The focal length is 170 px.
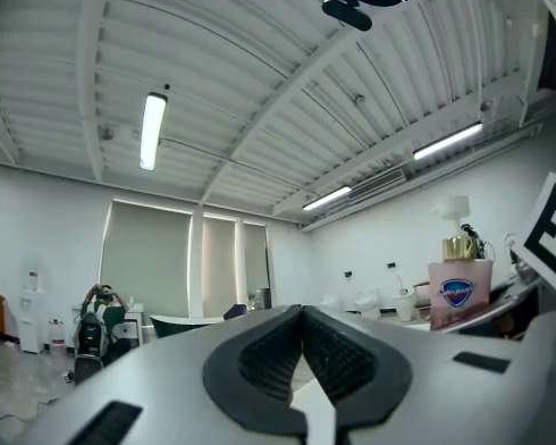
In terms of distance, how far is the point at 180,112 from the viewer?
171.2 centimetres

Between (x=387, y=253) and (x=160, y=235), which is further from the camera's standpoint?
(x=387, y=253)

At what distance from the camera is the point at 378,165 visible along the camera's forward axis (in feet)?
9.59

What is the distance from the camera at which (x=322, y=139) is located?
91.44 inches

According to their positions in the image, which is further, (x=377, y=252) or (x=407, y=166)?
(x=377, y=252)

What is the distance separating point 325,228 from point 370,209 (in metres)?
1.52

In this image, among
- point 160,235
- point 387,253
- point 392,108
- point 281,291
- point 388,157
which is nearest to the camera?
point 392,108

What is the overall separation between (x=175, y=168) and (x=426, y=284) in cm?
459.9

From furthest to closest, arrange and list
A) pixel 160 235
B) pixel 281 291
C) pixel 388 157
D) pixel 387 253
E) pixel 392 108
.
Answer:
pixel 281 291 → pixel 387 253 → pixel 160 235 → pixel 388 157 → pixel 392 108

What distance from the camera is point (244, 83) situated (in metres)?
1.49

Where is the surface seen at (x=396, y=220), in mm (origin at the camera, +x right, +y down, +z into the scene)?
(2726, -35, 3396)

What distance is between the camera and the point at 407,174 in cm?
320.4

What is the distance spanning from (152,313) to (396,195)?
559.0 centimetres

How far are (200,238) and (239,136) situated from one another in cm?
225.3

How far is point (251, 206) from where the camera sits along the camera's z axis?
4144 mm

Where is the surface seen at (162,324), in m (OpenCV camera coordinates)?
(-1.667, 1.427, 2.035)

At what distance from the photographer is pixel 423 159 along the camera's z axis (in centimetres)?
270.1

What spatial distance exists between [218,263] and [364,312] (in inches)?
130.75

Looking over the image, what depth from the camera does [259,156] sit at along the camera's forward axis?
103.03 inches

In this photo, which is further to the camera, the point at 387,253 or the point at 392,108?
the point at 387,253

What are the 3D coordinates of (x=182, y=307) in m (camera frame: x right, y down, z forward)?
(-1.847, 1.590, 2.910)

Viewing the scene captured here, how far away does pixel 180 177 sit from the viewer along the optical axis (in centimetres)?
289.5

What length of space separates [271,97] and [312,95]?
0.46m
